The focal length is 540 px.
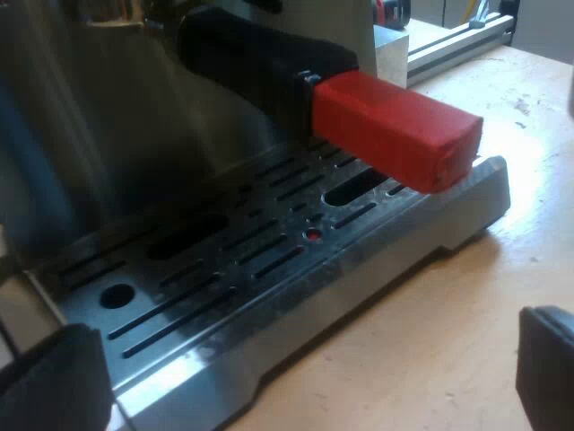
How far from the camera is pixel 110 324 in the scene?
0.275m

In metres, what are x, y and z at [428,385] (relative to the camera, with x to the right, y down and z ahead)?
(0.074, 0.086, 0.302)

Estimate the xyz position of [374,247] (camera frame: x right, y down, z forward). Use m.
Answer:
(0.046, 0.011, 0.316)

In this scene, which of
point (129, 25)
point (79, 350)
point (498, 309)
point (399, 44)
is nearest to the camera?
point (79, 350)

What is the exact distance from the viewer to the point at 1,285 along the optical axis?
0.308 m

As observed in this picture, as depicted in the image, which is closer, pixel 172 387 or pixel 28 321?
pixel 172 387

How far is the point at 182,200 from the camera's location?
356 millimetres

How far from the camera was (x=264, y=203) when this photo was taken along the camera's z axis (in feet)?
1.141

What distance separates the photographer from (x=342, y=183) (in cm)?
36.1

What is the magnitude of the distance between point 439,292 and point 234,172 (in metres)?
0.160

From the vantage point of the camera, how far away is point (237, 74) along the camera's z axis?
0.602ft

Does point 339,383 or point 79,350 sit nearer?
point 79,350

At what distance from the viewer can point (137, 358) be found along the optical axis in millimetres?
259

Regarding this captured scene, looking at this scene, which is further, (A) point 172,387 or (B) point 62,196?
(B) point 62,196

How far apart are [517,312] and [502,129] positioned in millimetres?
233

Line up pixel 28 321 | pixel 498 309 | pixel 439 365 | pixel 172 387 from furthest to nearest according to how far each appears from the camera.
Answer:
pixel 498 309 > pixel 439 365 > pixel 28 321 > pixel 172 387

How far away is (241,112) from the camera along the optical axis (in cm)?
36.8

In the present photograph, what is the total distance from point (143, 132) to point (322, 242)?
125mm

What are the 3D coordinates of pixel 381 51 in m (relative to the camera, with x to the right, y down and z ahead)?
(0.078, -0.159, 0.491)

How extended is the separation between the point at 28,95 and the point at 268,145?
16.9 cm

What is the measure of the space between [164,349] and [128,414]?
3.3 centimetres

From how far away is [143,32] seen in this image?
0.229 m

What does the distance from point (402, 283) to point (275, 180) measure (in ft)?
0.358
